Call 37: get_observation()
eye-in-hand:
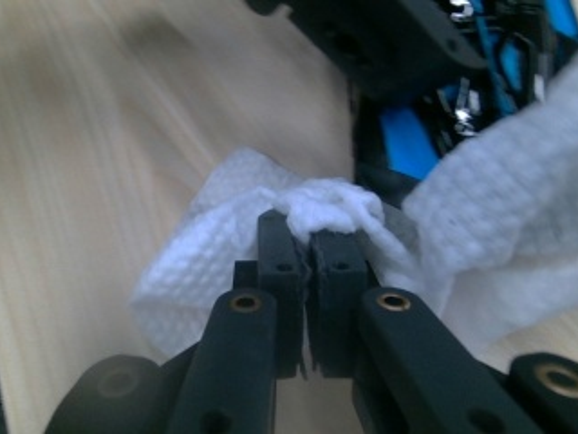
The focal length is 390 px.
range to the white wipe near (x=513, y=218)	7 centimetres
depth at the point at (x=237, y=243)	9 centimetres
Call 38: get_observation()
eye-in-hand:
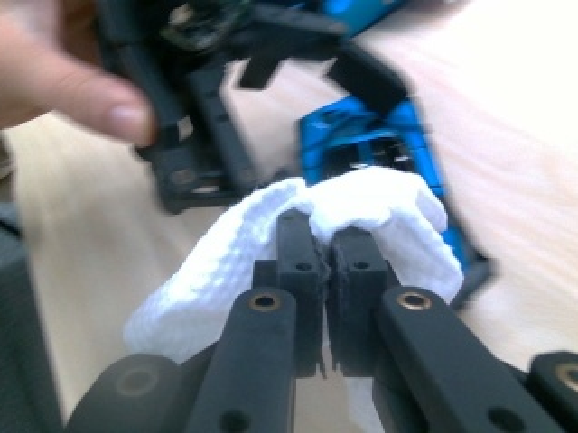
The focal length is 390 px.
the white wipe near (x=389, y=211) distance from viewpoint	8 centimetres
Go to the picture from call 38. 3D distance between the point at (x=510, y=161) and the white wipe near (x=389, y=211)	15 centimetres
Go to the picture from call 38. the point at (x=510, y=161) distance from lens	20 centimetres
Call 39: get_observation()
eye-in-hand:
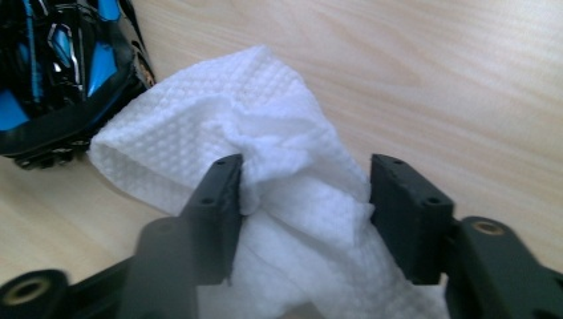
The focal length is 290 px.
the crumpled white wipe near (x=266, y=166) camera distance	9 centimetres
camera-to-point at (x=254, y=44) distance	15 centimetres
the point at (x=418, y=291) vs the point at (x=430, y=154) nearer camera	the point at (x=418, y=291)
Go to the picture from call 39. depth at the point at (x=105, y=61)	11 centimetres
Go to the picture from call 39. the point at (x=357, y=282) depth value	8 centimetres
